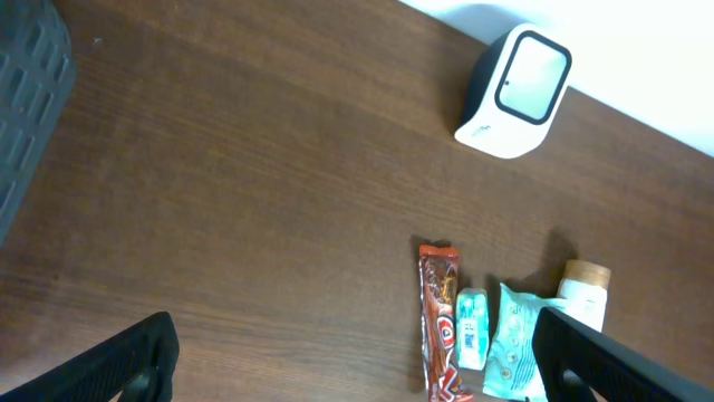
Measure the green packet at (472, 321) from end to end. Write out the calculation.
Actual size ≈ 8.5 cm
Edge pixels: (472, 289), (472, 369)
Size in pixels = 369 - 289 = 80 px
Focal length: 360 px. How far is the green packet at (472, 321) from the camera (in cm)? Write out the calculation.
Distance from the camera = focal length × actual size / size in pixels = 360 × 8.5 / 80 = 38.2 cm
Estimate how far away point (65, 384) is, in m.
0.060
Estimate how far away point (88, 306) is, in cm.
31.5
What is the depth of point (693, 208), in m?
0.564
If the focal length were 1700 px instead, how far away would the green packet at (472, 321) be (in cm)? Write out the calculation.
Distance from the camera = focal length × actual size / size in pixels = 1700 × 8.5 / 80 = 180.6 cm
